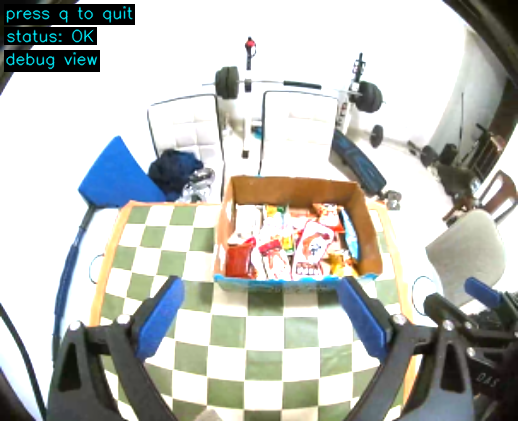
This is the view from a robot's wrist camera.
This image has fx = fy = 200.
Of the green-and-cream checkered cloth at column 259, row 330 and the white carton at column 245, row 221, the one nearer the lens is the green-and-cream checkered cloth.
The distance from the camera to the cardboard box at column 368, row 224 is 40.9 centimeters.
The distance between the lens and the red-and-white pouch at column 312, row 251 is 44.0 centimeters.
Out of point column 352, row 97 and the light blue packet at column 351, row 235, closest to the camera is the light blue packet at column 351, row 235.
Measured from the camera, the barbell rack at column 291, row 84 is 137.6 centimeters away.
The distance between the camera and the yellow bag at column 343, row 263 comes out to 41.0 centimeters.
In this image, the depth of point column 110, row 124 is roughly 56.3 centimeters.
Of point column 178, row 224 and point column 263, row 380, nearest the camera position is point column 263, row 380.
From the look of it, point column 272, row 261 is 43.8 centimeters from the camera.
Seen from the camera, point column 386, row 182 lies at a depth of 165.4 centimeters.
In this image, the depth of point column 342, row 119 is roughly 172.5 centimeters.
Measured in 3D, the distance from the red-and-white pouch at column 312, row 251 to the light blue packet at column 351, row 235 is 11.1 centimeters.
